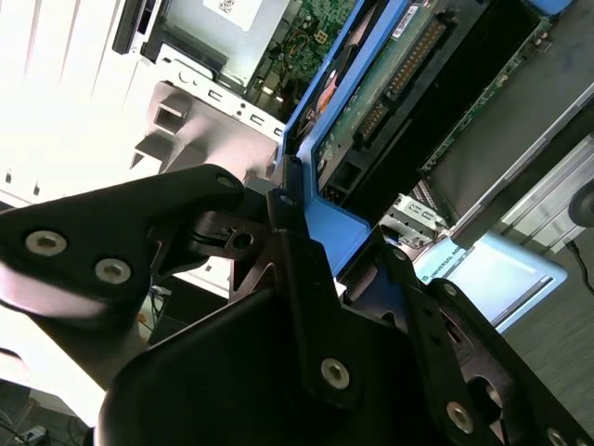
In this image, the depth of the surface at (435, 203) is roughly 41.7 cm.
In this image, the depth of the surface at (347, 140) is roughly 13.5 cm.
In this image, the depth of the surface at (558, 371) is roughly 207.7 cm.
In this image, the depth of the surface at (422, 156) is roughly 13.0 cm.
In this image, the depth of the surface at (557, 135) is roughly 30.1 cm.
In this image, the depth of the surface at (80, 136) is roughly 49.5 cm.
